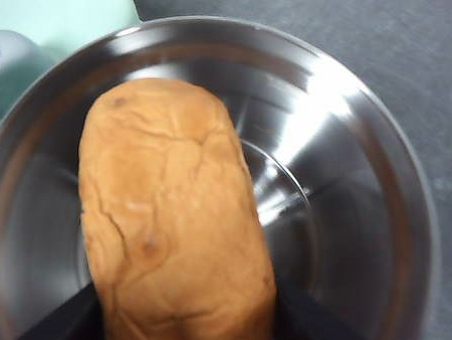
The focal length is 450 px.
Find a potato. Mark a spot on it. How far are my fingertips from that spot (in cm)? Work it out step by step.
Where the fingertips would meet: pixel (190, 292), depth ≈ 12.3 cm
Potato: pixel (175, 234), depth ≈ 10.5 cm
Ahead = object depth − fingertip depth = 10.5 − 12.3 = -1.8 cm
Right of the fingertips ≈ -0.4 cm
Down from the fingertips ≈ -1.8 cm
Straight-line distance = √(ahead² + right² + down²) = √((-1.8)² + (-0.4)² + (-1.8)²) = 2.6 cm
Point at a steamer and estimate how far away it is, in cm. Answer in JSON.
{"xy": [360, 234], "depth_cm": 16.2}
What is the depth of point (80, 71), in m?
0.163
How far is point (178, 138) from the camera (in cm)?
11.6
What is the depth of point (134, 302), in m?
0.100
